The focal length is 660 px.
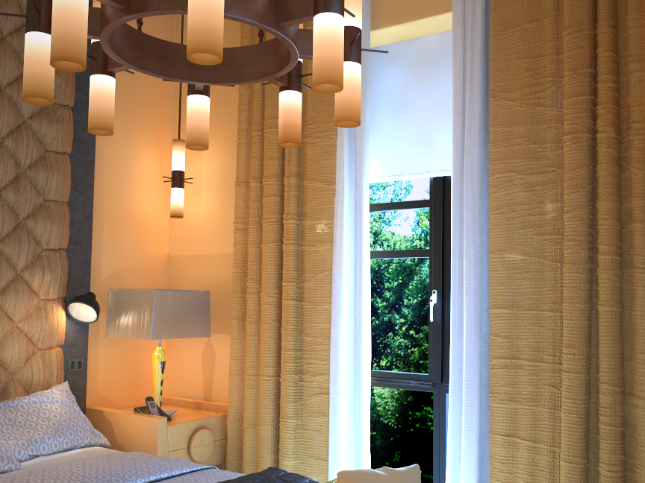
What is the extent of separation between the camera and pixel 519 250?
10.7 ft

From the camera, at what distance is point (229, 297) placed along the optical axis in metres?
4.46

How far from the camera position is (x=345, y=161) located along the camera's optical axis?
386cm

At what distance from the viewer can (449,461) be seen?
3411 millimetres

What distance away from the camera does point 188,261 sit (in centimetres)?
470

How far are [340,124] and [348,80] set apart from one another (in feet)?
0.48

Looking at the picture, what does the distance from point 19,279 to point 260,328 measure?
4.60 ft

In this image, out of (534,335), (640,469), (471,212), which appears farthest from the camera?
(471,212)

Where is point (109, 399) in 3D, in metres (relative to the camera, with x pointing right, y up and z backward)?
(-1.40, -1.04, -4.31)

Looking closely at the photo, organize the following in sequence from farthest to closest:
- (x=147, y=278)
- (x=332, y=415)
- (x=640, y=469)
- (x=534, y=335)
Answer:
(x=147, y=278), (x=332, y=415), (x=534, y=335), (x=640, y=469)

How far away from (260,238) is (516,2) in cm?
196

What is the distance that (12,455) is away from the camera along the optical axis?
122 inches

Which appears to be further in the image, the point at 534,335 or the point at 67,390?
the point at 67,390

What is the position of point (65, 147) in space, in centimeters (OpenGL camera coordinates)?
(-155, 56, -403)

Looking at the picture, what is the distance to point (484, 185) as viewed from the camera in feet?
11.3

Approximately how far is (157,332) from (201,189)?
1218mm

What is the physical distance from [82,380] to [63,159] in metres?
1.36

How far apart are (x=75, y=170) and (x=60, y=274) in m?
0.67

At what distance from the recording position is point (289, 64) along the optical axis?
221 cm

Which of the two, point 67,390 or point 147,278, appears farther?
point 147,278

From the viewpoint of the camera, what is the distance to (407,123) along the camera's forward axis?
4079 millimetres

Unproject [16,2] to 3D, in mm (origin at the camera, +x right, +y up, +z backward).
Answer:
(-1734, 1355, -3817)
